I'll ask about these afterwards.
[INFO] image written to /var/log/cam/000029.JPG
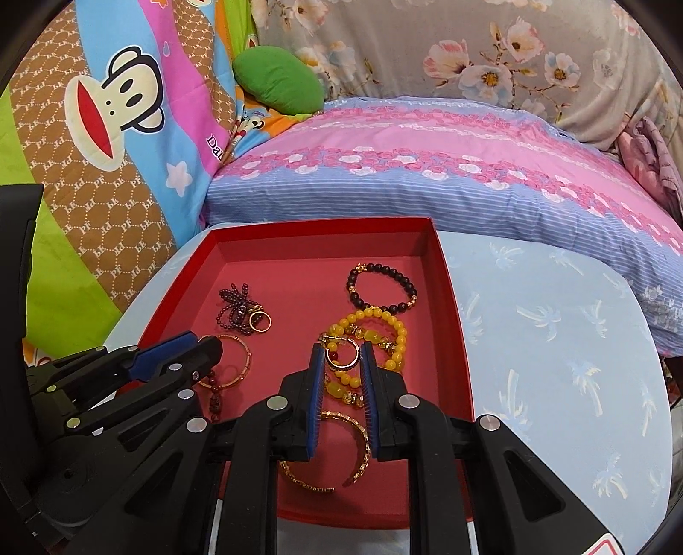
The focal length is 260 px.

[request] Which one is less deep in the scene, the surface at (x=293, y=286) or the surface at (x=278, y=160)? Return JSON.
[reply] {"answer": "surface at (x=293, y=286)"}
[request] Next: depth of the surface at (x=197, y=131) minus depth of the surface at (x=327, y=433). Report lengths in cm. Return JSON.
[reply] {"answer_cm": 21.4}
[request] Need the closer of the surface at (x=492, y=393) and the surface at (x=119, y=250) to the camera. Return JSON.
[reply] {"answer": "surface at (x=492, y=393)"}
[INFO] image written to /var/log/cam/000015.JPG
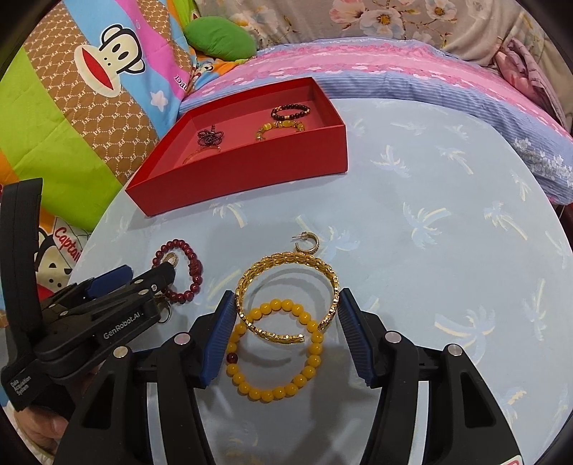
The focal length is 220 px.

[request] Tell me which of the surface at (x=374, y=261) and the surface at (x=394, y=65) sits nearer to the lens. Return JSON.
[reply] {"answer": "surface at (x=374, y=261)"}
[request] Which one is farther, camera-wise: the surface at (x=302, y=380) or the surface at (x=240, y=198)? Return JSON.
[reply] {"answer": "surface at (x=240, y=198)"}
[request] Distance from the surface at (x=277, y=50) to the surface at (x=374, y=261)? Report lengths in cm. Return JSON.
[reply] {"answer_cm": 106.3}
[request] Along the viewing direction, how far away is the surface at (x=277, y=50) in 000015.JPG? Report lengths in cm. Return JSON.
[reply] {"answer_cm": 73.2}
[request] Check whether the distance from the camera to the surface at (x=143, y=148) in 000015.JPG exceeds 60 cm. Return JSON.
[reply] {"answer": false}
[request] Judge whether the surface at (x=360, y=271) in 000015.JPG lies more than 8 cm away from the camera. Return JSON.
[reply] {"answer": true}
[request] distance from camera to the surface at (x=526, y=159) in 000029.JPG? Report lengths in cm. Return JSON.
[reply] {"answer_cm": 39.1}
